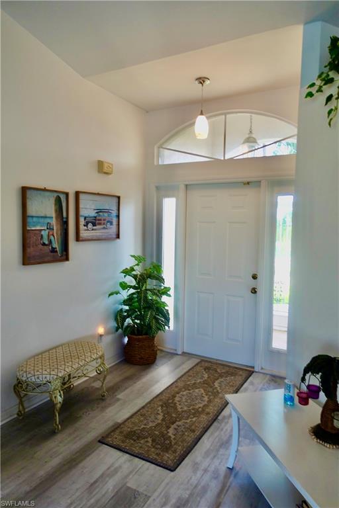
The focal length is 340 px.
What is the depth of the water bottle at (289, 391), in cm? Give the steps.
Opposite edges: (288, 379), (288, 406)
Physical span ≈ 16.8 cm
Span in the image = 406 - 379 = 27 px
Distance = focal length · physical span / span in the image = 340 · 16.8 / 27 = 211.6 cm
